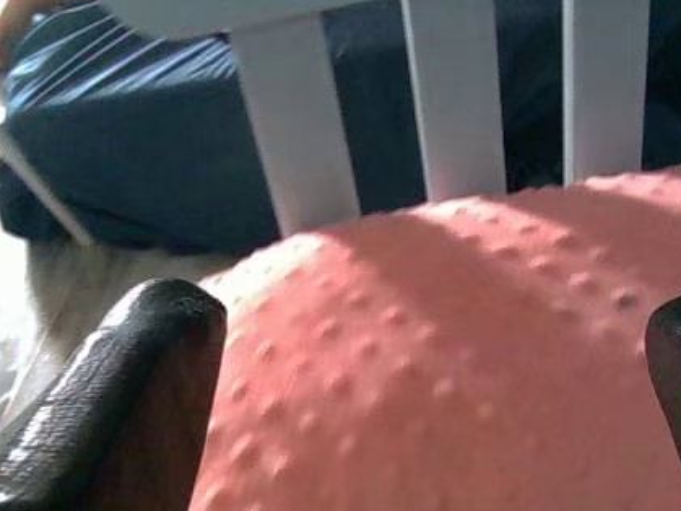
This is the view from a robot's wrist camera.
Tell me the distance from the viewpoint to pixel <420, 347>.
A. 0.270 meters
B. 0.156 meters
A. 0.270 meters
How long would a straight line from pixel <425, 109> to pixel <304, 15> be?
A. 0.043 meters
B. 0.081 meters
B. 0.081 meters
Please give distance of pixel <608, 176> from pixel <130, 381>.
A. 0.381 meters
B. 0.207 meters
A. 0.381 meters
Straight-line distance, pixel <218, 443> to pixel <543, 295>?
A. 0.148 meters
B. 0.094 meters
A. 0.148 meters
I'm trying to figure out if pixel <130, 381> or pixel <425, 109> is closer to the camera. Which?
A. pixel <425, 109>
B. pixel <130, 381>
B. pixel <130, 381>
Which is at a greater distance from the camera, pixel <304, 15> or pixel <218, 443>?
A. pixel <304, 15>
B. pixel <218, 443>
A. pixel <304, 15>
